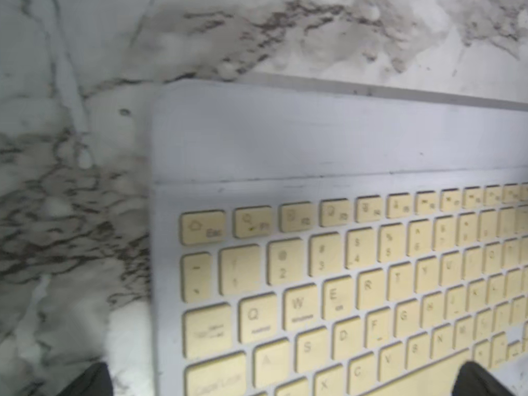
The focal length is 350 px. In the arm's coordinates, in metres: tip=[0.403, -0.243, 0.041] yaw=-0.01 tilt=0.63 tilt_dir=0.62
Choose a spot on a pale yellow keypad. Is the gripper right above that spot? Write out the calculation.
Pale yellow keypad: pixel (296, 212)
Spot straight below the gripper: (240, 336)
Gap right in the image ≈ 0.023 m
Gap up in the image ≈ 0.037 m
Image right, in the arm's axes = (cos(yaw), sin(yaw)) = (cos(-0.01), sin(-0.01)) = (1.000, -0.010)
Image up, in the arm's axes = (-sin(yaw), cos(yaw)) = (0.010, 1.000)
Move = gap right × image right + gap up × image up = 0.023 × (1.000, -0.010) + 0.037 × (0.010, 1.000) = (0.023, 0.037) m
New position = tip + move = (0.403, -0.243) + (0.023, 0.037) = (0.426, -0.206) m
Distance to move = √(0.023² + 0.037²) = 0.044 m
Lined up (within 0.02 m)? 0.044 ≥ 0.02, so no
